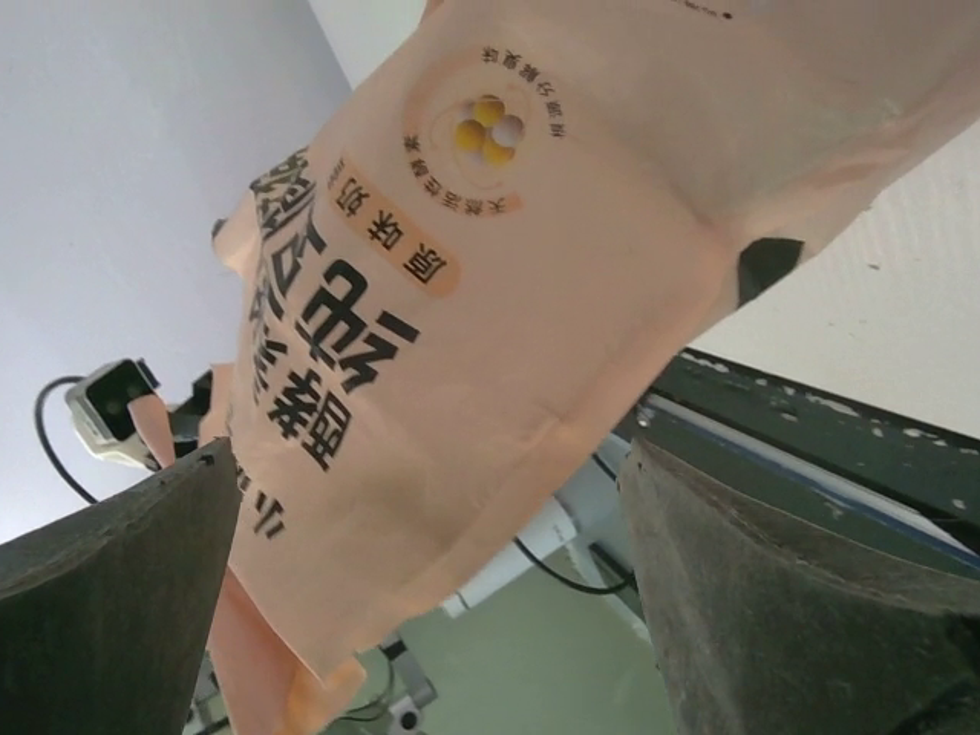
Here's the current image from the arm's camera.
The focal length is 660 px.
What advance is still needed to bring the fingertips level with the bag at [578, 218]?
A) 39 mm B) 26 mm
A)

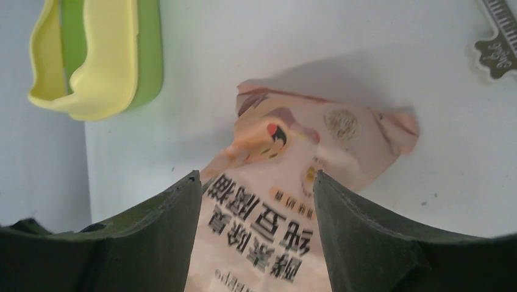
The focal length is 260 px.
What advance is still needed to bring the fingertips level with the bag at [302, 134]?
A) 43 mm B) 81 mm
B)

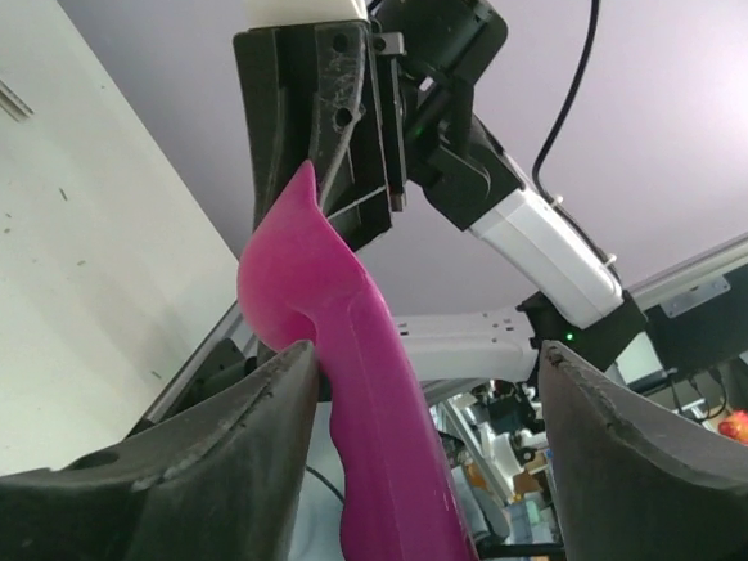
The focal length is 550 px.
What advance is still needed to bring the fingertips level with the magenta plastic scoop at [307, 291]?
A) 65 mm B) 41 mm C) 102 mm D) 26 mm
D)

